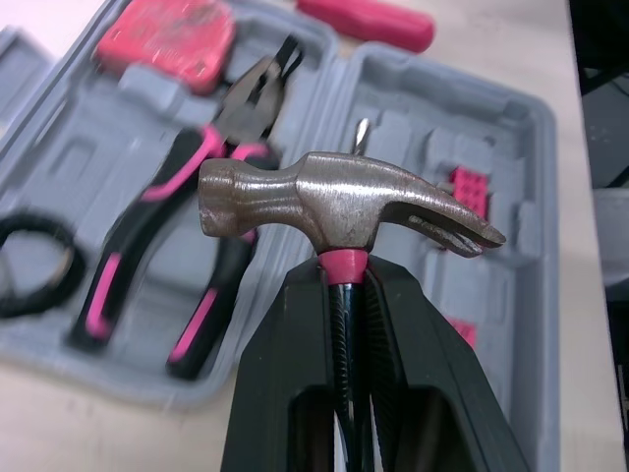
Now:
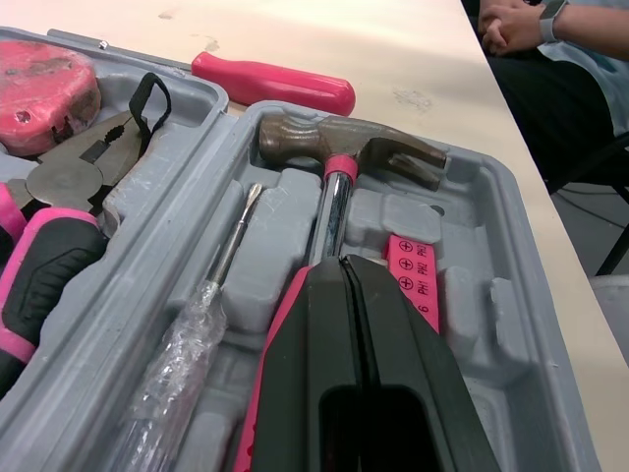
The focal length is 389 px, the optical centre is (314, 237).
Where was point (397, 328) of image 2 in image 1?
on the gripper
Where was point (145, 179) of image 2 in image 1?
[292, 120]
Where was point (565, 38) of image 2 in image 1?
out of view
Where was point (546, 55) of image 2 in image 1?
out of view
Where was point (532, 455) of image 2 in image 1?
[524, 306]
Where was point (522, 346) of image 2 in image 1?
[532, 247]
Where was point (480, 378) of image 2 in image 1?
[503, 263]
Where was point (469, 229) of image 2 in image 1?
[512, 159]
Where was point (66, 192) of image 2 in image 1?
[246, 131]
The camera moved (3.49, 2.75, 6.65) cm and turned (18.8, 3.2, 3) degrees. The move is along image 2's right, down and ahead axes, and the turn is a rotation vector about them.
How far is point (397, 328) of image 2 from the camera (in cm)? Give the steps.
In image 1: it moves with the camera, so can't triangulate
Depth by eye ≈ 6.6 cm
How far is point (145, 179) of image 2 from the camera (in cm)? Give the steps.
In image 1: (292, 120)
Lens distortion: small
With the camera's turn undone = (292, 120) rotated by (-18.8, -3.2, -3) degrees = (269, 253)
Disparity in x = 269 − 145 = 124 px
Pixels from centre = 269 − 314 = -45 px
Depth = (focal length × move right − pixels from centre × move ahead) ÷ disparity = (389 × 3.49 − (-45) × 6.65) ÷ 124 = (1357.61 − (-299.25)) ÷ 124 = 1656.86 ÷ 124 = 13.4 cm
